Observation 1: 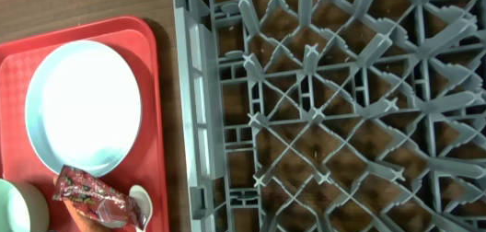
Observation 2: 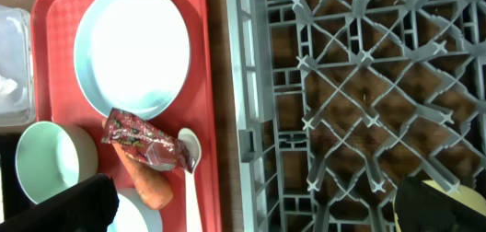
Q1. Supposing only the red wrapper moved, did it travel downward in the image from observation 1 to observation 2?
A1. No.

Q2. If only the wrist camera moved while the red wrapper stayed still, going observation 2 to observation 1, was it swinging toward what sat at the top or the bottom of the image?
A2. The top.

